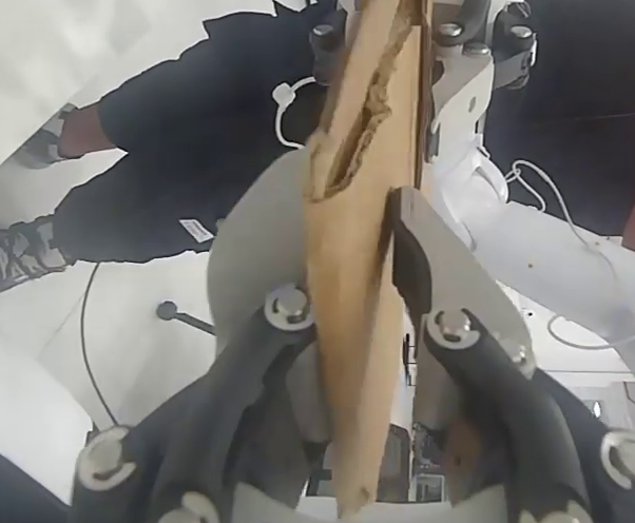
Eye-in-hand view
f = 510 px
(1) Give the depth of the spot at pixel (129, 31) relative to the camera. Measure in cm. Answer in JSON.
Solution: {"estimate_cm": 45}
(2) camera to the spot at pixel (77, 376) distance pls
Measure in cm. Answer in JSON.
Solution: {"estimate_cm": 140}
(3) What is the distance between the spot at pixel (481, 333) and the spot at pixel (74, 247), measured point to point in cm? Answer in JSON.
Solution: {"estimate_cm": 109}
